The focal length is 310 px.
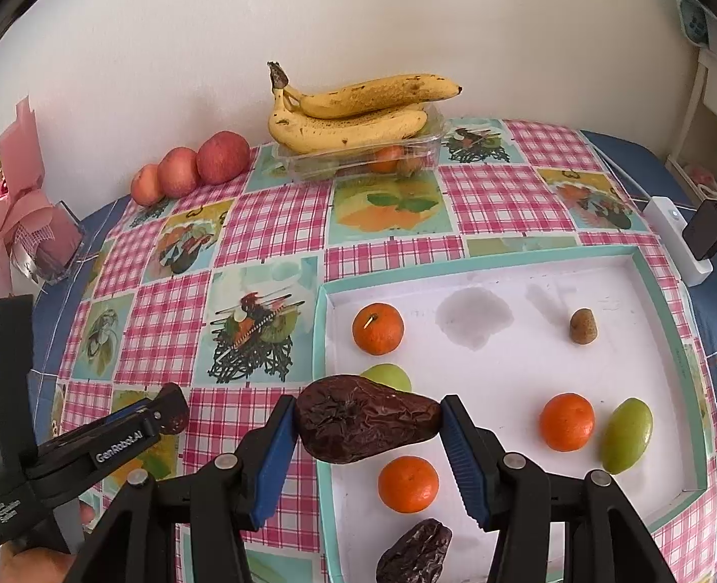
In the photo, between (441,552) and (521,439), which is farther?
(521,439)

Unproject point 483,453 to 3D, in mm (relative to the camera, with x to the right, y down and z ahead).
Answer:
(35, 45, 73)

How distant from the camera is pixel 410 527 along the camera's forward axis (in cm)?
15.4

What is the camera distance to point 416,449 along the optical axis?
0.597 feet

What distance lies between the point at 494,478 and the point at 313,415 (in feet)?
0.212

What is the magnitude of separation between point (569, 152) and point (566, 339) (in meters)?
0.298

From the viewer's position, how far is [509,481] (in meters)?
0.063

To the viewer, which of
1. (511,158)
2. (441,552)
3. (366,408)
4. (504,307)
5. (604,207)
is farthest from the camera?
(511,158)

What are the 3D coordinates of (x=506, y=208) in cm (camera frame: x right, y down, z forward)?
(14.5, -8.5, 27.5)

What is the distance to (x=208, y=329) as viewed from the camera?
26.8cm

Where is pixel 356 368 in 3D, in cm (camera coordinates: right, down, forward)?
(-0.1, 5.6, 22.0)

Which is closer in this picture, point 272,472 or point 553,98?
point 272,472

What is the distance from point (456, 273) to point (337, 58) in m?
0.342

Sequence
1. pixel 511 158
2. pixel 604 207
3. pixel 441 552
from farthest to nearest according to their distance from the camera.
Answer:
pixel 511 158 > pixel 604 207 > pixel 441 552

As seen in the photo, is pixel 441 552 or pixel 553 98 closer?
pixel 441 552

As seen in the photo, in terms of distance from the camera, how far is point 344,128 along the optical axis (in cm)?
28.8

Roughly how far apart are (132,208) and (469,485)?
0.627 meters

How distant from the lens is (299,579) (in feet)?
0.466

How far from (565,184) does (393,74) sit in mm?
267

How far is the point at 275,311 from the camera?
0.264m

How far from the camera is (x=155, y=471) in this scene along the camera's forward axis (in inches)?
7.80

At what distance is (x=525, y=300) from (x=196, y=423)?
0.955 ft

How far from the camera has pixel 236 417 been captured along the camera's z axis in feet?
0.714
